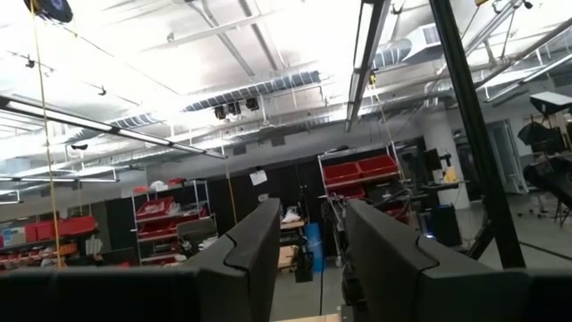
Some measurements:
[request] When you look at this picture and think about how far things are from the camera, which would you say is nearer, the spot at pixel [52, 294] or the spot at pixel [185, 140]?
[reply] the spot at pixel [52, 294]
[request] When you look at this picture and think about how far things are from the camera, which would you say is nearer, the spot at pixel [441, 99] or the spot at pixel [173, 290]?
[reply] the spot at pixel [173, 290]
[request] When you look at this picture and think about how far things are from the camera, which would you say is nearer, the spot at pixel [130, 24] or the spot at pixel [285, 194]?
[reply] the spot at pixel [130, 24]
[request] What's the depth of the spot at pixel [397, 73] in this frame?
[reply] 4.46 metres
